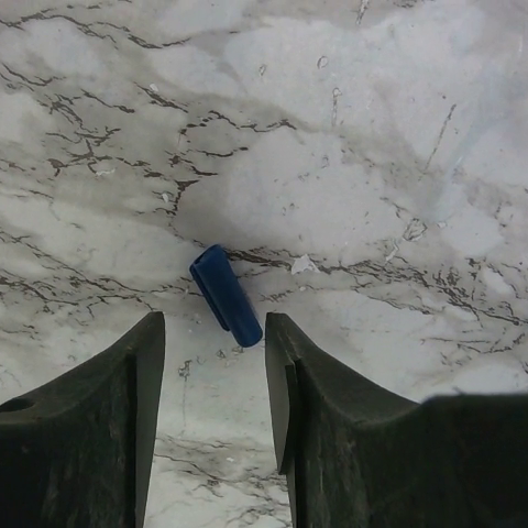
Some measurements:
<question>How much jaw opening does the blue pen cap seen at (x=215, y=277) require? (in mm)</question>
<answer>It measures about 13 millimeters.</answer>
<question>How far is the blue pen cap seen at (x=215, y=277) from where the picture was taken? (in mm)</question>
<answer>The blue pen cap seen at (x=215, y=277) sits about 154 millimeters away.</answer>
